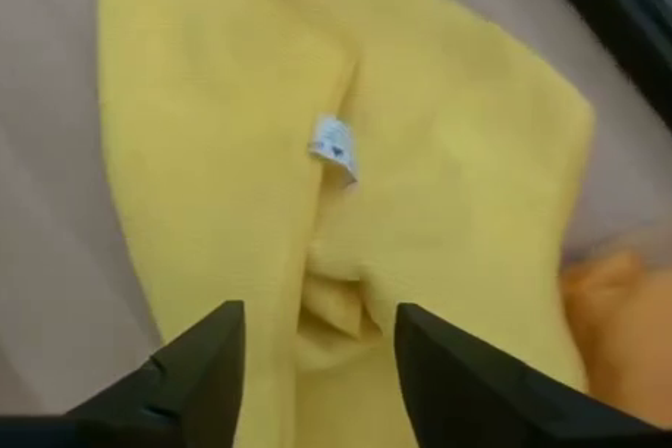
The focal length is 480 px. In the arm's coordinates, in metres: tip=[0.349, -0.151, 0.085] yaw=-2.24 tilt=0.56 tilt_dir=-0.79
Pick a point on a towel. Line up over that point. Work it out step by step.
Towel: pixel (245, 52)
Going straight down, the gripper lands at: (304, 322)
Gap right in the picture ≈ -0.020 m
Gap up in the picture ≈ 0.101 m
Picture right, in the arm's axes = (cos(yaw), sin(yaw)) = (cos(-2.24), sin(-2.24)) = (-0.620, -0.784)
Picture up, in the arm's axes = (-sin(yaw), cos(yaw)) = (0.784, -0.620)
Move = gap right * picture right + gap up * picture up = -0.020 * (-0.620, -0.784) + 0.101 * (0.784, -0.620) = (0.092, -0.047) m
New position = tip + move = (0.349, -0.151) + (0.092, -0.047) = (0.441, -0.198) m
Length of the move = sqrt(0.092^2 + (-0.047)^2) = 0.103 m
Lined up already (within 0.02 m)? 0.103 >= 0.02, so no
